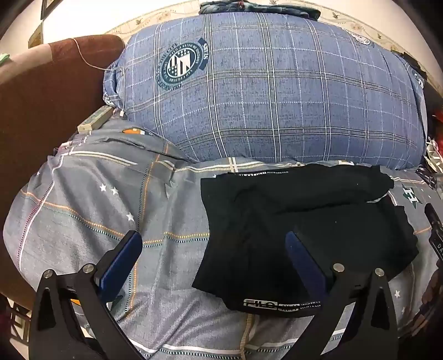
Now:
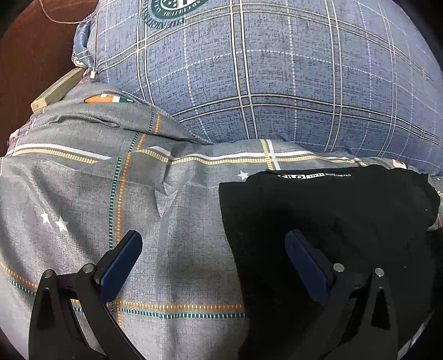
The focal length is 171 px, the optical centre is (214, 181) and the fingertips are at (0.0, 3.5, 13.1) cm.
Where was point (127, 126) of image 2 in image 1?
[149, 148]
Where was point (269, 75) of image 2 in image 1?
[229, 118]
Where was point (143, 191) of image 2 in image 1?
[159, 182]
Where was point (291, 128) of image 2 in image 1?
[247, 148]
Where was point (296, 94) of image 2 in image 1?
[246, 127]
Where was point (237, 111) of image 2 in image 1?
[213, 141]
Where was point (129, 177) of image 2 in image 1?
[152, 174]
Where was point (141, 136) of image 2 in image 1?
[157, 155]
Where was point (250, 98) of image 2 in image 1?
[219, 132]
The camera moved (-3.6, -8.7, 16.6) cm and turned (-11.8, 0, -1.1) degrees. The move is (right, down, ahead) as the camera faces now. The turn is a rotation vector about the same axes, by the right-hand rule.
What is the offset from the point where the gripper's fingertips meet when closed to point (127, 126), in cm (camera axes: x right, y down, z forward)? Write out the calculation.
In image 1: (149, 148)
Lens distortion: too large to triangulate
Depth by eye ≈ 21.0 cm
Right of the camera ≈ -12.3 cm
Down from the camera ≈ -7.9 cm
From the fingertips = (right, down, depth) - fingertips = (-12.3, -7.9, 21.0) - (0.0, 3.5, 13.1) = (-12.3, -11.4, 7.9) cm
If I closed now, would that point be between the fingertips? no
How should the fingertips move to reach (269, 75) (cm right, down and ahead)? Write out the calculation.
In image 1: (229, 118)
Lens distortion: too large to triangulate
Depth by eye ≈ 19.8 cm
Right of the camera ≈ 7.8 cm
Down from the camera ≈ -15.0 cm
From the fingertips = (right, down, depth) - fingertips = (7.8, -15.0, 19.8) - (0.0, 3.5, 13.1) = (7.8, -18.5, 6.7) cm
If I closed now, would that point be between the fingertips? no
